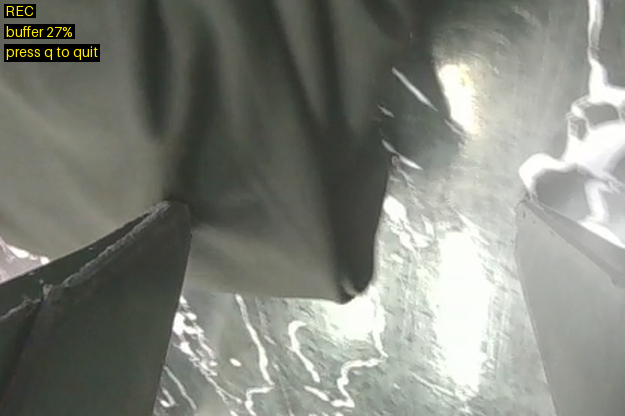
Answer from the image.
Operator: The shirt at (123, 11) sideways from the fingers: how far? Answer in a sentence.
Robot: Lining my fingers up with the shirt at (123, 11) takes a sideways move of 1.8 inches left.
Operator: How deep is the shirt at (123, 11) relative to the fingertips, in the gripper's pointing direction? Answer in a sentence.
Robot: Depth-wise, along the approach, the shirt at (123, 11) lies in front of the fingers by 0.7 inches.
